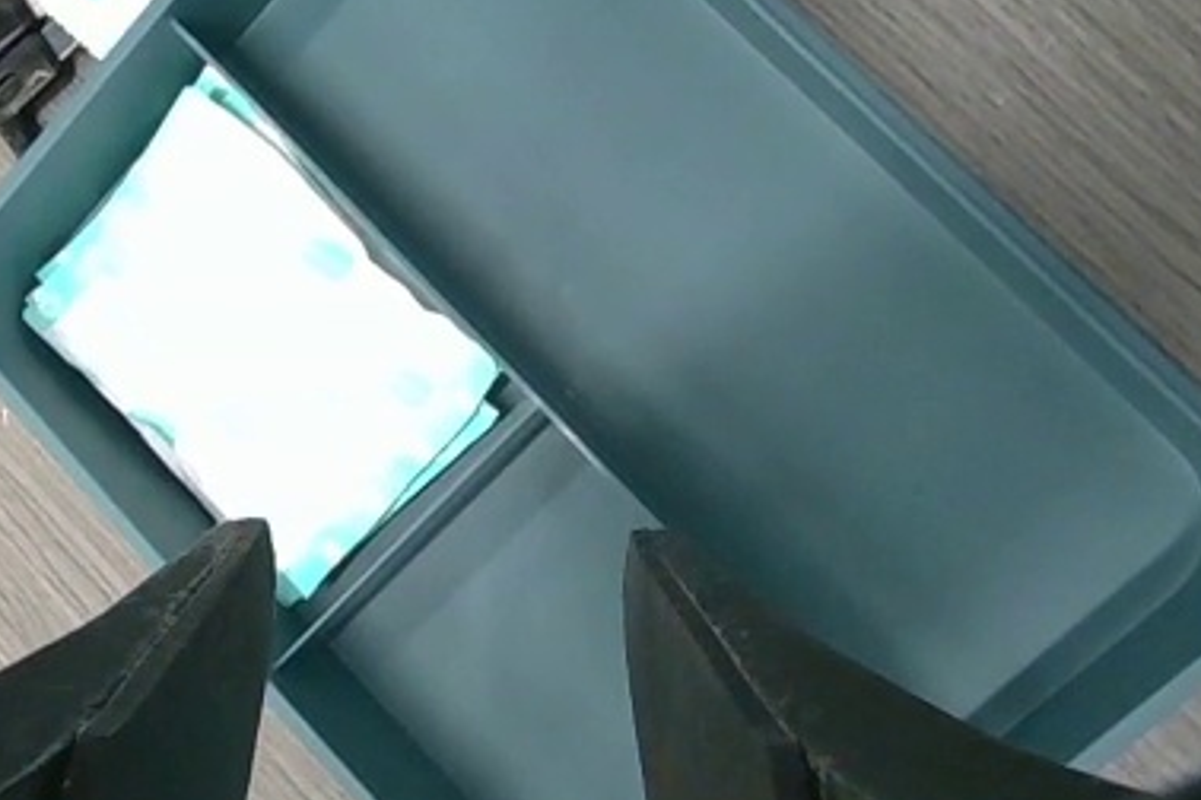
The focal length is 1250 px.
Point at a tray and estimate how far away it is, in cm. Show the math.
Location: (786, 344)
Endpoints: (292, 716), (898, 110)
Size in pixels = √((898 − 292)² + (716 − 110)²) = 857 px
True size ≈ 15.3 cm
Depth = focal length × true size / size in pixels = 1250 × 15.3 / 857 = 22.3 cm
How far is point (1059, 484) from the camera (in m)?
0.225
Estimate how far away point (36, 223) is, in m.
0.258
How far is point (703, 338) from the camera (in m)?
0.240
